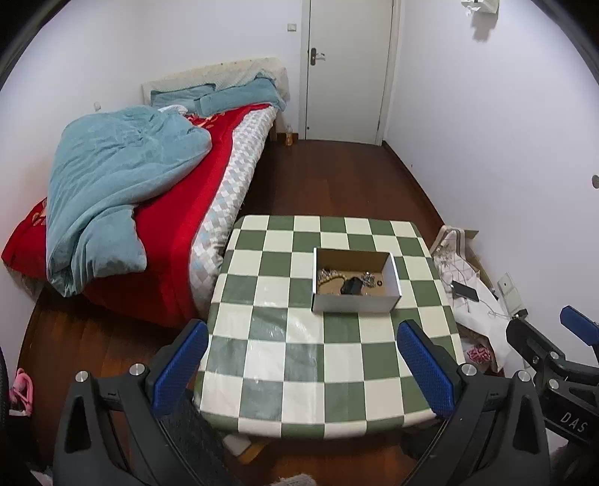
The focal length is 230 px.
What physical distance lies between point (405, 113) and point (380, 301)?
6.595 ft

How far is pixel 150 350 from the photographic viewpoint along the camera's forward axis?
2.551ft

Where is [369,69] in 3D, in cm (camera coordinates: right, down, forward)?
(67.8, -182.7, 165.8)

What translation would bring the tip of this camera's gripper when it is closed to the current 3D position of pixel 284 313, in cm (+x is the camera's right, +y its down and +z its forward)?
(-3.5, 9.2, 34.2)

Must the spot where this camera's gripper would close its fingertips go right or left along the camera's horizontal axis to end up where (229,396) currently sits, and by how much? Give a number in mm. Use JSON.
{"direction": "left", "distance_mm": 130}

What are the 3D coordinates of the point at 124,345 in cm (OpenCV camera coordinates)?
(-81.8, 42.7, 76.7)

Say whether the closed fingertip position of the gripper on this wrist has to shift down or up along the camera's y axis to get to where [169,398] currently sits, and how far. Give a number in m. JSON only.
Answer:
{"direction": "down", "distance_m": 0.021}

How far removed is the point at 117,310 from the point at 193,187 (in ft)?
1.856

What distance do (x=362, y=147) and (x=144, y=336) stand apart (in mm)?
2501

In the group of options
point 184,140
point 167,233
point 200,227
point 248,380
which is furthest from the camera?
point 184,140

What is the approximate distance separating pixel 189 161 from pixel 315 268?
66.9 cm

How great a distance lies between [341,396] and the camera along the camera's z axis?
356 millimetres

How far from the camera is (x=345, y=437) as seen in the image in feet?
1.020

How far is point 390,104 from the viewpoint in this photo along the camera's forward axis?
1.927 m

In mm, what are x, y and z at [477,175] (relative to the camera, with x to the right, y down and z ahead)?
(947, -423, 912)

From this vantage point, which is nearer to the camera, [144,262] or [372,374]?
[372,374]

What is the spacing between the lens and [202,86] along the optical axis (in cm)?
166.2

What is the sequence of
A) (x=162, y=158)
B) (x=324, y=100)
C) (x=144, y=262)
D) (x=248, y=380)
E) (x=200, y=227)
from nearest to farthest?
(x=248, y=380)
(x=144, y=262)
(x=200, y=227)
(x=162, y=158)
(x=324, y=100)

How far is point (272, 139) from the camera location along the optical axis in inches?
88.28

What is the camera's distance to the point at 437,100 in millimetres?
1129

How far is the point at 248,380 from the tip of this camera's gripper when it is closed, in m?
0.328

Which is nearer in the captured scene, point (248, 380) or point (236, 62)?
point (248, 380)

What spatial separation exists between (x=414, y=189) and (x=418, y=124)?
561 millimetres

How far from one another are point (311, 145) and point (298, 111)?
401 mm

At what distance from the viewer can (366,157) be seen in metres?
2.065

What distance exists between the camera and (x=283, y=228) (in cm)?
65.0
